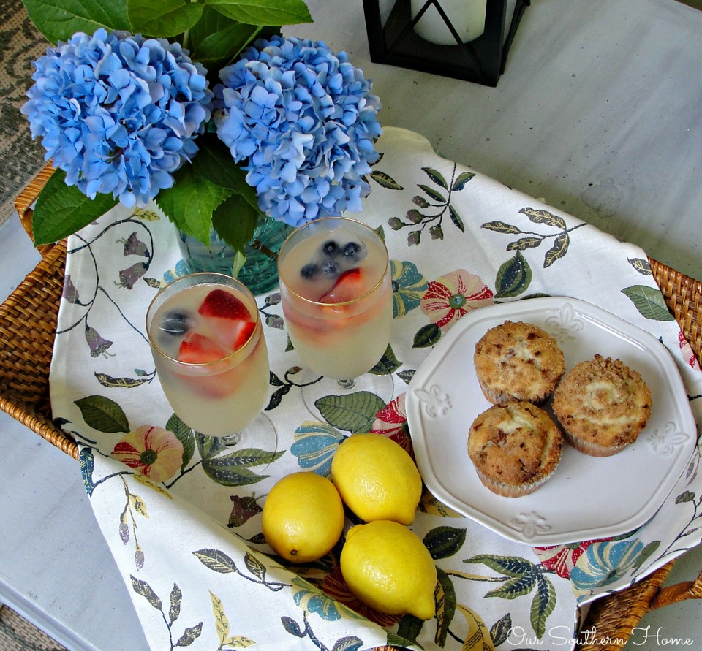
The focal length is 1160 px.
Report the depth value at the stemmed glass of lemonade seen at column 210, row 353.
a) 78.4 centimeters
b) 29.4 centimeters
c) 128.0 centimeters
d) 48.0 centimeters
a

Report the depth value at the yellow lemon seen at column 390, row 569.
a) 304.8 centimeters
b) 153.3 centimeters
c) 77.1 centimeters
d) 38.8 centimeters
c

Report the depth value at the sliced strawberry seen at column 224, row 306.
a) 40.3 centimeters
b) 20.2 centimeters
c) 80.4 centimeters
c

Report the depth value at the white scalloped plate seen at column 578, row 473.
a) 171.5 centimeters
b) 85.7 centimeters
b

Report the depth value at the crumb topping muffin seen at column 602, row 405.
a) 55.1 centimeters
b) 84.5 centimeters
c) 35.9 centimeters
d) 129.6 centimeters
b

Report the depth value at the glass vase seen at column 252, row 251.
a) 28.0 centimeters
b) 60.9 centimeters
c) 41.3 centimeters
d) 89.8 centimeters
d

